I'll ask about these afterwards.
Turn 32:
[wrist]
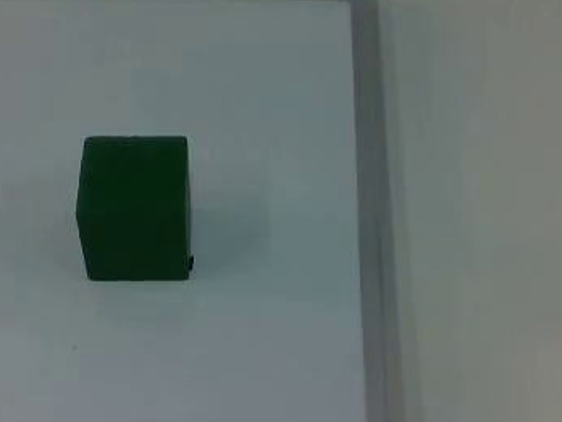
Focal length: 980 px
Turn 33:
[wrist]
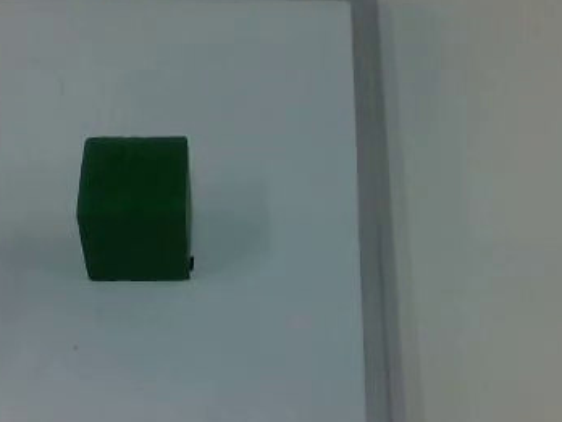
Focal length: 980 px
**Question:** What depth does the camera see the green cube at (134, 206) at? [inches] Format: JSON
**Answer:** {"result_in": 16.9}

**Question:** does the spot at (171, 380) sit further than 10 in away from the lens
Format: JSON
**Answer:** {"result": true}

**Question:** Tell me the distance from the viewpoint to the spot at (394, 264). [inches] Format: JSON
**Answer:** {"result_in": 18.7}

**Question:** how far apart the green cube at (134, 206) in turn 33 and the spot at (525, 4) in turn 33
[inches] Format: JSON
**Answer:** {"result_in": 12.0}

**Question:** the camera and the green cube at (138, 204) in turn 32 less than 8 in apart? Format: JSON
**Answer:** {"result": false}

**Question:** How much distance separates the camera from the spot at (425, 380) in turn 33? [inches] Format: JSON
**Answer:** {"result_in": 17.1}

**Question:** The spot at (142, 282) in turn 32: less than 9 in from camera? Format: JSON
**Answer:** {"result": false}

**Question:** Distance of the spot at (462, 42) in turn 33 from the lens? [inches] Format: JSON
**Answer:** {"result_in": 23.2}

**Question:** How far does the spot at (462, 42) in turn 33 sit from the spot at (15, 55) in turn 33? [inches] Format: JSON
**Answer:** {"result_in": 10.3}

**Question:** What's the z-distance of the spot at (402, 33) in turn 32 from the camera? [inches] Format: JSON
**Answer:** {"result_in": 23.4}

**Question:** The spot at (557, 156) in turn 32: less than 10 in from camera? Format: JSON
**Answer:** {"result": false}

